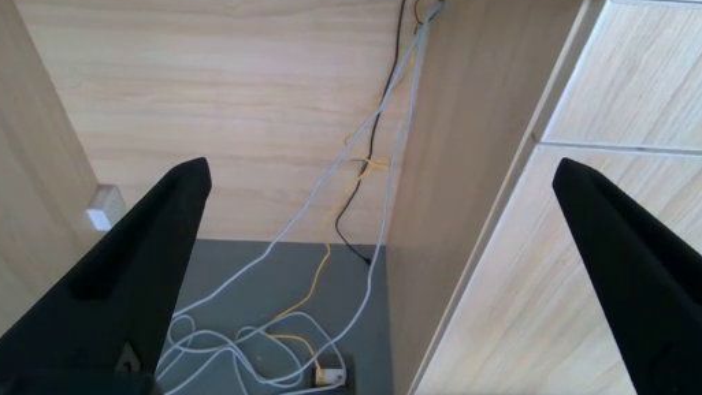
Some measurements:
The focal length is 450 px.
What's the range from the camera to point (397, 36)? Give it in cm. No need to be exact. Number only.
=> 84
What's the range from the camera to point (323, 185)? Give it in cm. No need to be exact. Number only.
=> 113
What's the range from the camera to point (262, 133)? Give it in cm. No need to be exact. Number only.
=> 102
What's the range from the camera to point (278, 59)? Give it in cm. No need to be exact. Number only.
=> 89
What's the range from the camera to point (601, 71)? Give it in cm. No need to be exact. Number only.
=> 33
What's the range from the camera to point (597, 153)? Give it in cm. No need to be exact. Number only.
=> 39
